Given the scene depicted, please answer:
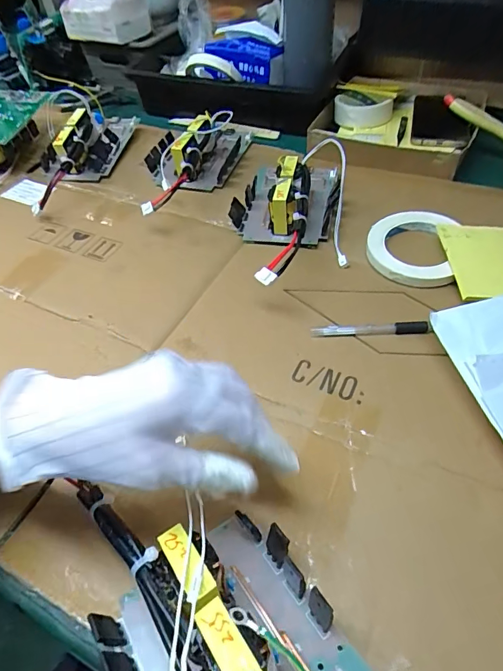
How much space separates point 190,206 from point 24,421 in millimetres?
418

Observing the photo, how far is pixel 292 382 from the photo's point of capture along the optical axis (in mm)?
379

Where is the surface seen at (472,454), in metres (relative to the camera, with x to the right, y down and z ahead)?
(0.169, 0.091, 0.322)

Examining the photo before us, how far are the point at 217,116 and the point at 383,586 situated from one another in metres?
0.612

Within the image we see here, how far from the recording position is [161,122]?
788 millimetres

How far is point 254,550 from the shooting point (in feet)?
0.933

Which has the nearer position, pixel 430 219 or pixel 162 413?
pixel 162 413

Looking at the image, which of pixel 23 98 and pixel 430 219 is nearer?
pixel 430 219

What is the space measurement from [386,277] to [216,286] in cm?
18.5

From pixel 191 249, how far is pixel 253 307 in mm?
125

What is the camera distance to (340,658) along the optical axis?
23.5 cm

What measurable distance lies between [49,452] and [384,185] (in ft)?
1.744

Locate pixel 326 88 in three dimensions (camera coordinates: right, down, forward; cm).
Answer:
(11.8, -38.8, 66.0)

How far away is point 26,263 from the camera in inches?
20.44

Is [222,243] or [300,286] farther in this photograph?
[222,243]

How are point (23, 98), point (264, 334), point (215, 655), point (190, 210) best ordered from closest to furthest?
point (215, 655)
point (264, 334)
point (190, 210)
point (23, 98)

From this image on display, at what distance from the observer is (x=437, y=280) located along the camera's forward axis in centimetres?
44.3

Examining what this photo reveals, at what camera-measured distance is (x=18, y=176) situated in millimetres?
654

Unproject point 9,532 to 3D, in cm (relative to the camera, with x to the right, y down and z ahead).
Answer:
(-17.9, 14.6, 31.0)

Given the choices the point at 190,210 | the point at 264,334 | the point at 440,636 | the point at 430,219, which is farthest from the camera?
the point at 190,210

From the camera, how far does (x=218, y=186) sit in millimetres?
597

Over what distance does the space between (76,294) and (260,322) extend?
22.0cm

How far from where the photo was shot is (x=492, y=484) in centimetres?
30.6
